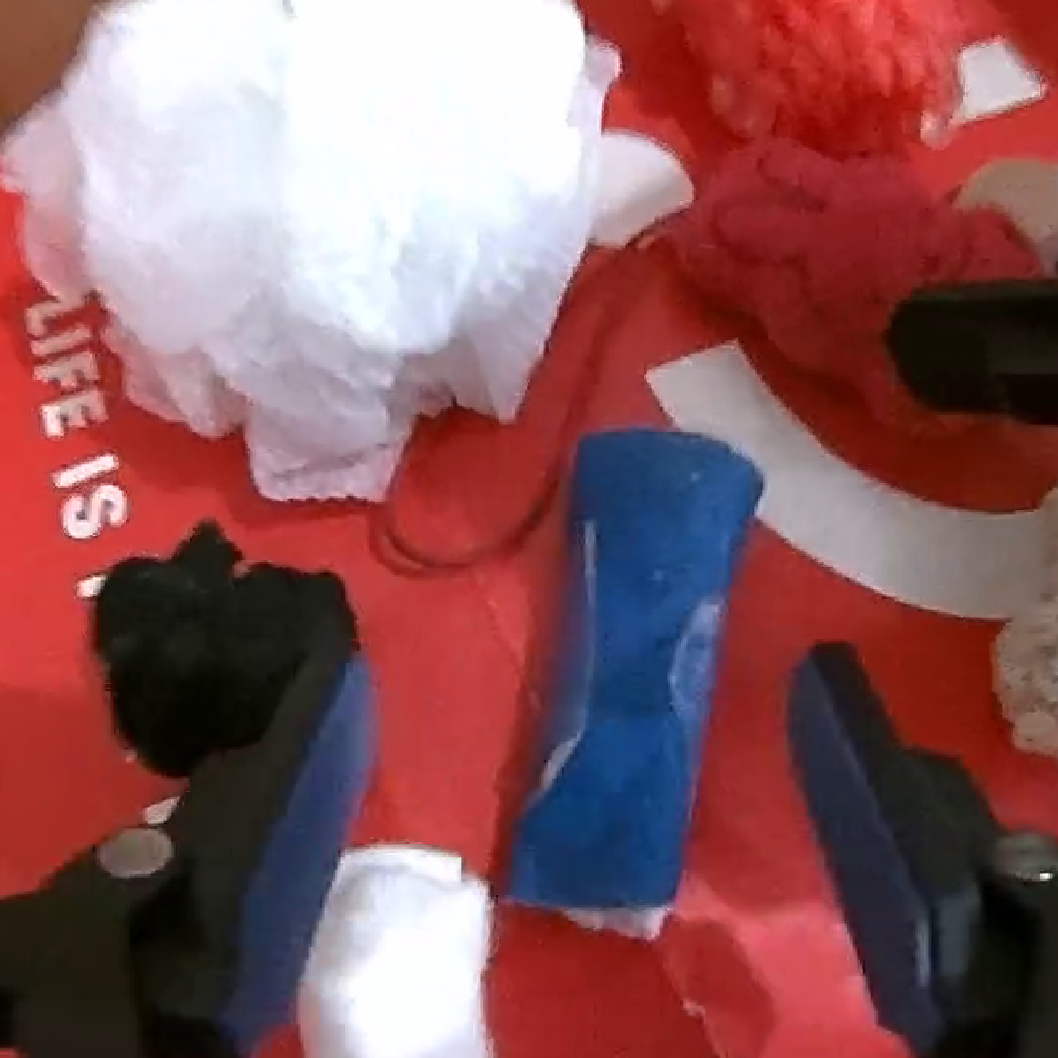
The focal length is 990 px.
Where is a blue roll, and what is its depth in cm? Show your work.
Pixel: (661, 508)
Edge pixels: (555, 661), (711, 685)
Apparent size = √((711 - 555)² + (685 - 661)²) = 158 px
Real size ≈ 2.3 cm
Distance from the camera = focal length × real size / apparent size = 990 × 2.3 / 158 = 14.4 cm
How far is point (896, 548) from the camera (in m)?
0.17
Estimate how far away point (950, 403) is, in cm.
13.0
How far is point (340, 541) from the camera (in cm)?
16.3
